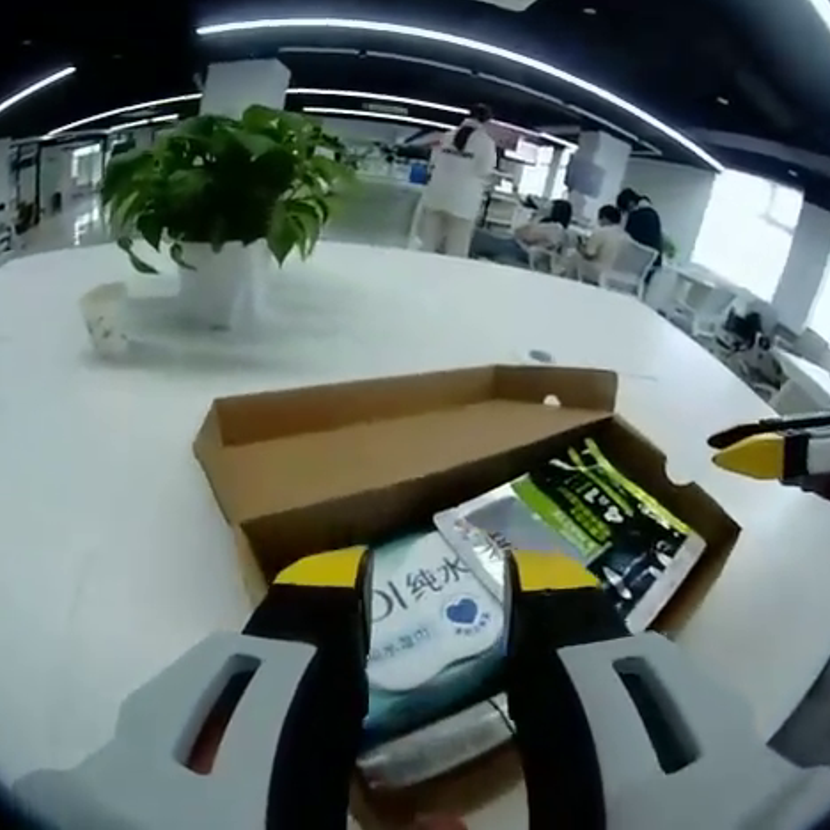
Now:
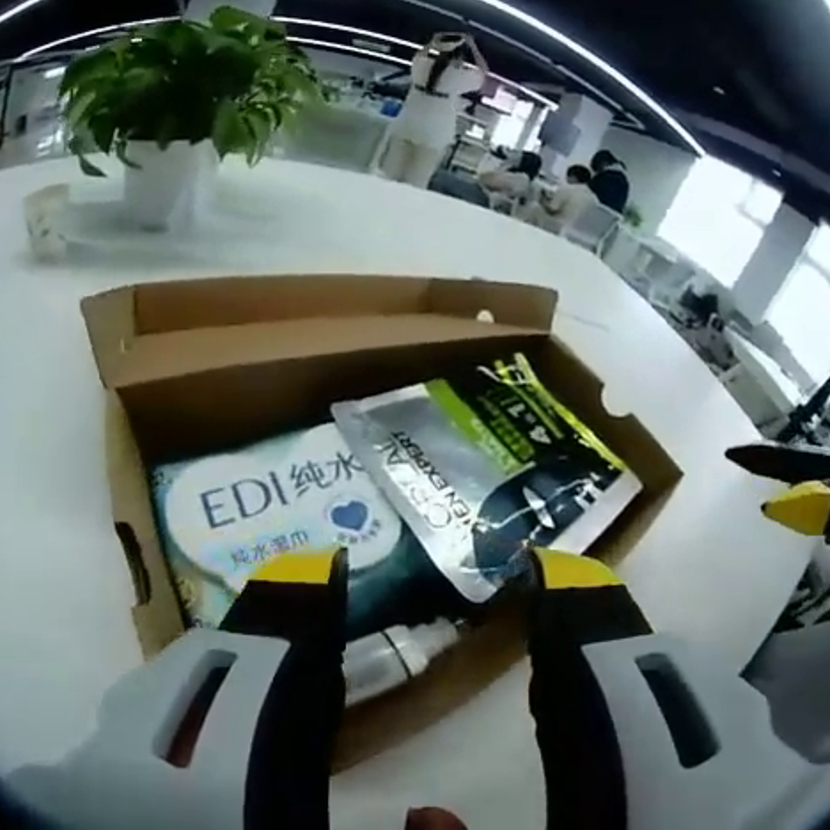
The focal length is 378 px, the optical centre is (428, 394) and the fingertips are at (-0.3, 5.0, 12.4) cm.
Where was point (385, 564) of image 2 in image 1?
[493, 648]
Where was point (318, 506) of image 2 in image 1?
[434, 607]
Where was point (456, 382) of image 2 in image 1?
[537, 476]
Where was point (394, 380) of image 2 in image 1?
[484, 483]
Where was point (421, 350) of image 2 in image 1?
[506, 456]
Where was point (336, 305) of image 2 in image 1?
[411, 404]
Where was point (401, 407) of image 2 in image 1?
[493, 508]
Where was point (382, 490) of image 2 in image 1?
[486, 586]
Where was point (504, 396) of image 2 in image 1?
[579, 483]
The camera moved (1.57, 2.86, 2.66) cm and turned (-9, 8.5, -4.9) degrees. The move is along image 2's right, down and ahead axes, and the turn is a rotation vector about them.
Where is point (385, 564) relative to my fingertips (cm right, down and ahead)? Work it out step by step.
In image 1: (493, 648)
Lens distortion: too large to triangulate
Depth ~ 14.1 cm
Right of the camera ~ -1.7 cm
Down from the camera ~ 6.9 cm
From the fingertips = (right, down, depth) - fingertips = (-1.7, 6.9, 14.1) - (-0.3, 5.0, 12.4) = (-1.4, 1.9, 1.7) cm
If I closed now, would that point be between the fingertips? no
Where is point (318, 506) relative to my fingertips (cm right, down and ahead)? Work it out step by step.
In image 1: (434, 607)
Lens distortion: too large to triangulate
Depth ~ 14.8 cm
Right of the camera ~ -4.6 cm
Down from the camera ~ 4.7 cm
From the fingertips = (right, down, depth) - fingertips = (-4.6, 4.7, 14.8) - (-0.3, 5.0, 12.4) = (-4.3, -0.3, 2.4) cm
If I closed now, would that point be between the fingertips? no
